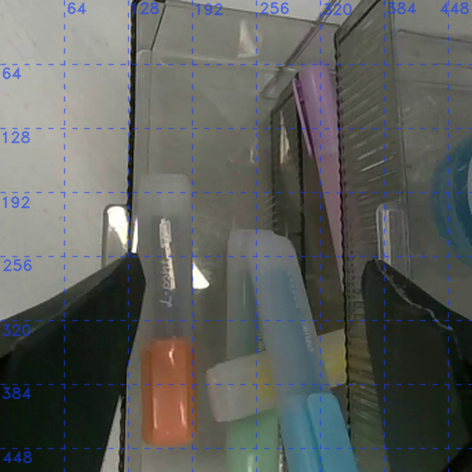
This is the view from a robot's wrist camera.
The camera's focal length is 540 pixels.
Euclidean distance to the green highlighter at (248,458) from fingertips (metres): 0.119
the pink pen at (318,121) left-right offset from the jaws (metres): right 0.027
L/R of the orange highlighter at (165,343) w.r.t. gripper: left
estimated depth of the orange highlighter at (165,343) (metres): 0.227
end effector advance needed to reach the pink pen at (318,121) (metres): 0.116
